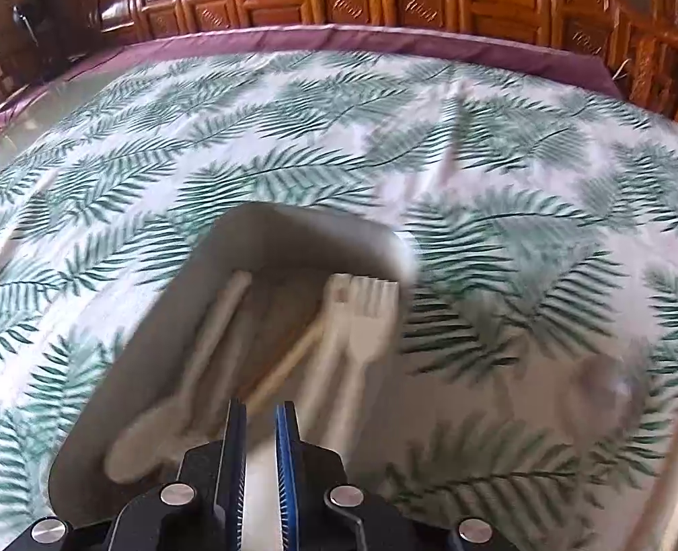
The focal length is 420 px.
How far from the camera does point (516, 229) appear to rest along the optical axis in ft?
0.988

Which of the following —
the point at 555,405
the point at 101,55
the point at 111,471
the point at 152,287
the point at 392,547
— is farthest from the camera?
the point at 101,55

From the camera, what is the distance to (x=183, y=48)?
3.607 feet

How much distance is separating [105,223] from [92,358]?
154 millimetres

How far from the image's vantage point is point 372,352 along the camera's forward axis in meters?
0.230

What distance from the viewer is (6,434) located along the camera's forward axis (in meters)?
0.200

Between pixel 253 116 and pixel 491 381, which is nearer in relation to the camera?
pixel 491 381

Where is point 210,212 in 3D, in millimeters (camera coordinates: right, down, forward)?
(-106, -54, 334)

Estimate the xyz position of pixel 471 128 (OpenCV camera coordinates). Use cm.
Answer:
(14.5, -15.5, 40.4)

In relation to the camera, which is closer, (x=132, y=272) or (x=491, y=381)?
(x=491, y=381)

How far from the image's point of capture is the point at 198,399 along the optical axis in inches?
8.51

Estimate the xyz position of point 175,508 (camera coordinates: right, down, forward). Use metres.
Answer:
(-0.030, 0.045, 0.066)

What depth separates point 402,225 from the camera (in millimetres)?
308

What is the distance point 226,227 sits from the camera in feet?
0.803

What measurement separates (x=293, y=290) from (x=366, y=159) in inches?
6.50

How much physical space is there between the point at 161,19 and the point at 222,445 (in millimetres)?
1648

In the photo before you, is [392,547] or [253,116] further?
[253,116]

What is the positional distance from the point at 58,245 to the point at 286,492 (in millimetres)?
362

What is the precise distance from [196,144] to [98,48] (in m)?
1.524

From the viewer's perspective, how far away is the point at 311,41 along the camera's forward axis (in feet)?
3.161

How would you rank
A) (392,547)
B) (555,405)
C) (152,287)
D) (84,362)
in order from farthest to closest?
(152,287)
(84,362)
(555,405)
(392,547)

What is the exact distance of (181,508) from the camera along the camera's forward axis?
67 millimetres

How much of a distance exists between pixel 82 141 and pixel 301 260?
1.413ft
